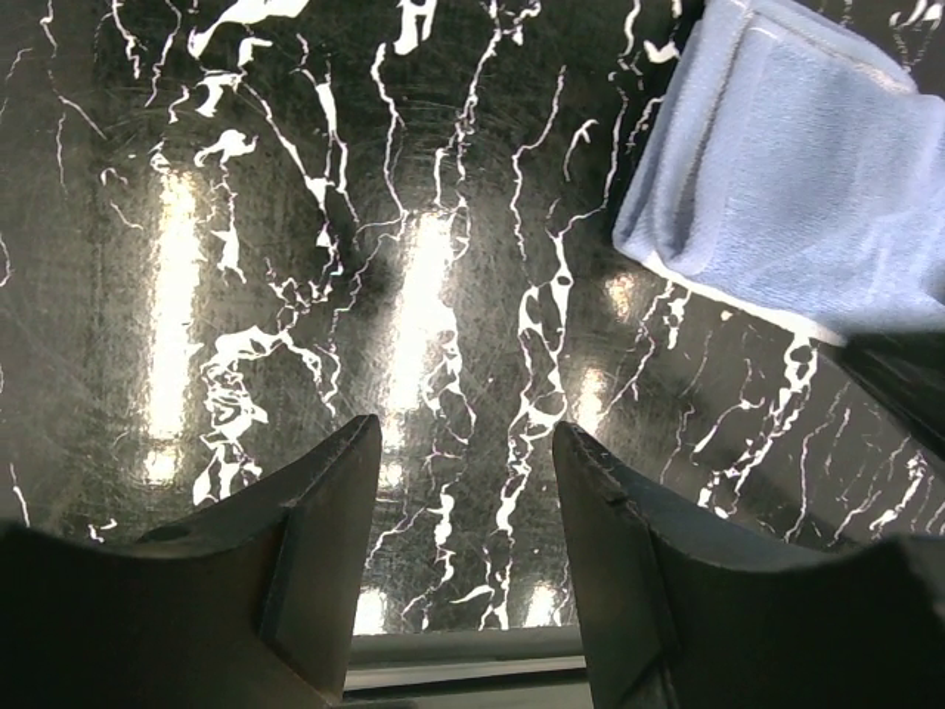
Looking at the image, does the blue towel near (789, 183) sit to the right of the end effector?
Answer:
yes
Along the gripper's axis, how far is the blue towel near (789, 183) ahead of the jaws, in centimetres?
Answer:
14.5
